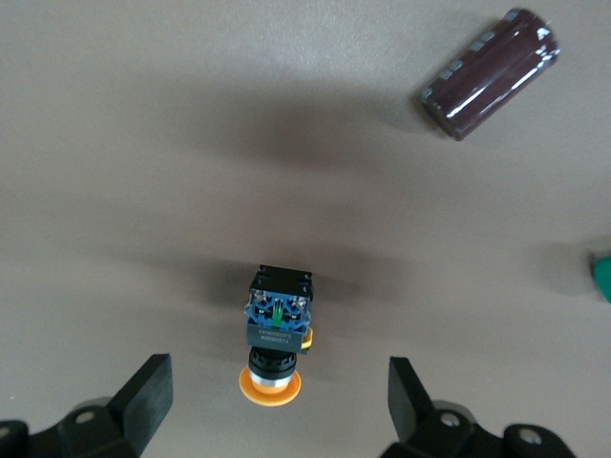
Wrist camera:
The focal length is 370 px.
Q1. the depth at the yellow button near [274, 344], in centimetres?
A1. 21.1 centimetres.

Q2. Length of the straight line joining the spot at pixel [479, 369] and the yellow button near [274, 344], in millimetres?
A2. 142 millimetres.

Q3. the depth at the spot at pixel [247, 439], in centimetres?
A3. 28.3 centimetres.

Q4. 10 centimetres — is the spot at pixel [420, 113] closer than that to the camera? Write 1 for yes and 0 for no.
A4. 0

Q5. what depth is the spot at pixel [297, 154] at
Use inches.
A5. 7.8 inches.

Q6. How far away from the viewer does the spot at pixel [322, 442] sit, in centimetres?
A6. 28.1 centimetres.

